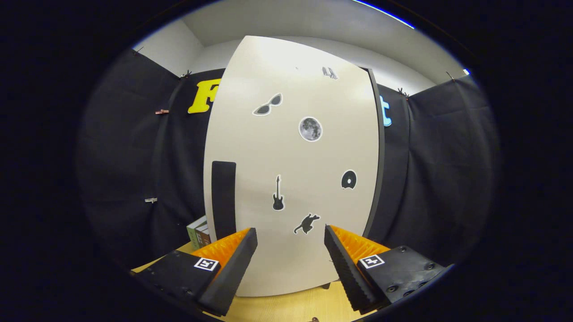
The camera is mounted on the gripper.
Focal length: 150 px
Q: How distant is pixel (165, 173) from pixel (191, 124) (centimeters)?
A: 38.2
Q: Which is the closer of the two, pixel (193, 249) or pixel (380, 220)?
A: pixel (193, 249)
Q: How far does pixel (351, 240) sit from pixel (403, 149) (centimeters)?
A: 106.8
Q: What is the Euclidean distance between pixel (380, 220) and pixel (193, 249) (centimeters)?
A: 119.1
